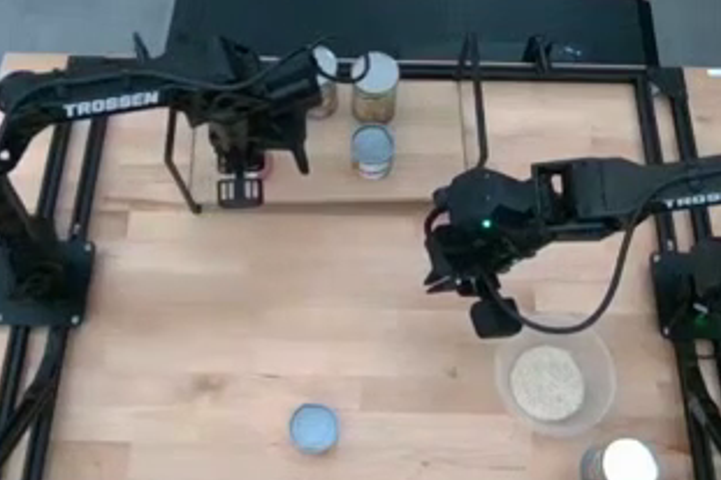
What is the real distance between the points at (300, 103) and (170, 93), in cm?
15.5
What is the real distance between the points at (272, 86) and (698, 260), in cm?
57.3
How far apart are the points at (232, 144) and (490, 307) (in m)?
0.35
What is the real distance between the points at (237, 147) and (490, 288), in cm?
33.9
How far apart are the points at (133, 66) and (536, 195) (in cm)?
42.0
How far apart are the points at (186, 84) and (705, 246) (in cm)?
64.9
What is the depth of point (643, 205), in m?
0.70
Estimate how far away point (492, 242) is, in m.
0.80
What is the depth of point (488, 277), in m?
0.84
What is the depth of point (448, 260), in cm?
78.1
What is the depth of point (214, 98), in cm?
74.5
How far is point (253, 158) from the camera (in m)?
0.92
